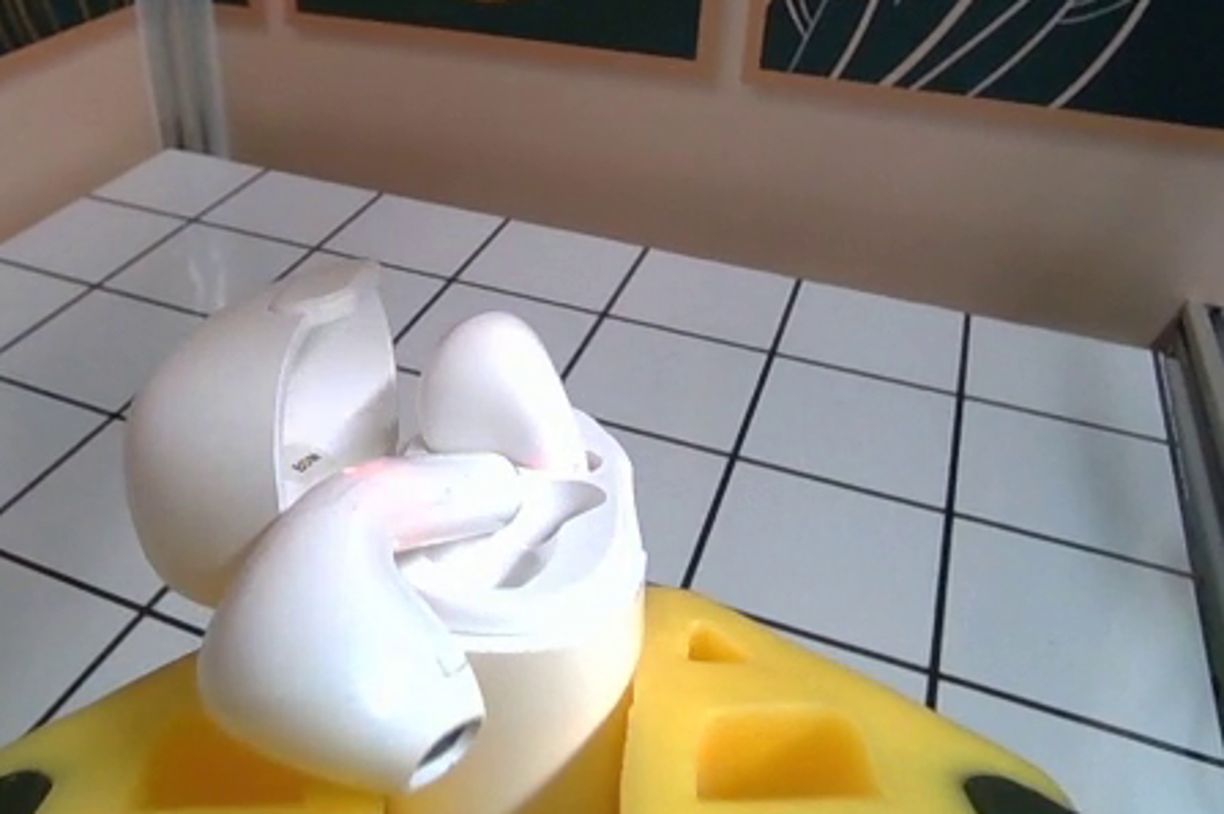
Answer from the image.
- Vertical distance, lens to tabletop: 34.3 centimeters.
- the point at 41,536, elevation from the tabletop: 0.0 centimeters.
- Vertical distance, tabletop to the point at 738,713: 28.2 centimeters.
